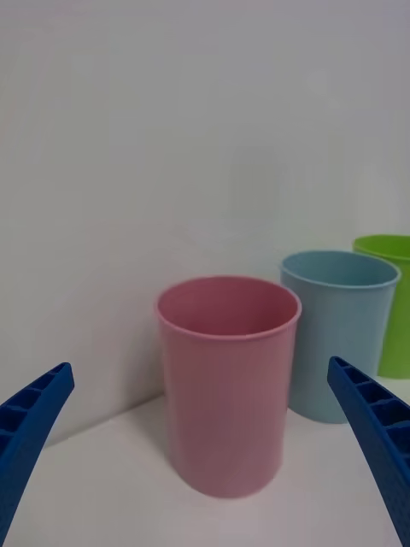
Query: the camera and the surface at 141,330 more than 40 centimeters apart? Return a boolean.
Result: true
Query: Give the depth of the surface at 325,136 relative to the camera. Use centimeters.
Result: Roughly 59.4 centimeters.
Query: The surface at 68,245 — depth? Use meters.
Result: Approximately 0.415 meters.
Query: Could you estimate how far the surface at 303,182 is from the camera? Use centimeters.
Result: It's about 59.7 centimeters away.
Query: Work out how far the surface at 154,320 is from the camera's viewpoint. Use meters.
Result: 0.512 meters or so.
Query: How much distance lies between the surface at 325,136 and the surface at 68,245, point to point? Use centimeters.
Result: About 47.3 centimeters apart.
